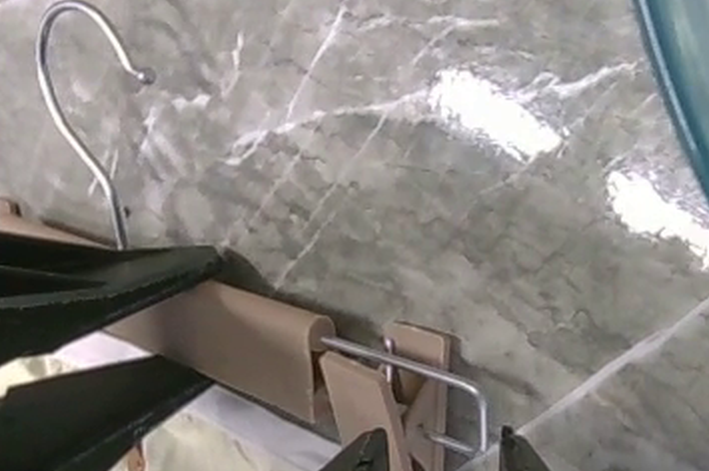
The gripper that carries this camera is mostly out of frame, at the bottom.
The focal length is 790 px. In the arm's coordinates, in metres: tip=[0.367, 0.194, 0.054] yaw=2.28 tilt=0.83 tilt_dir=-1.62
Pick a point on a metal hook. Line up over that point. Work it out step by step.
Metal hook: at (64, 6)
Going straight down, the gripper lands at: (557, 387)
Error right in the picture ≈ -0.195 m
Error up in the picture ≈ 0.089 m
Picture right, in the arm's axes = (cos(yaw), sin(yaw)) = (cos(2.28), sin(2.28)) = (-0.651, 0.759)
Picture up, in the arm's axes = (-sin(yaw), cos(yaw)) = (-0.759, -0.651)
Move = error right * picture right + error up * picture up = -0.195 * (-0.651, 0.759) + 0.089 * (-0.759, -0.651) = (0.059, -0.206) m
Goal = tip + move = (0.367, 0.194) + (0.059, -0.206) = (0.426, -0.012) m
Distance to move = sqrt(0.059^2 + (-0.206)^2) = 0.214 m
Already lined up (within 0.02 m)? 0.214 >= 0.02, so no
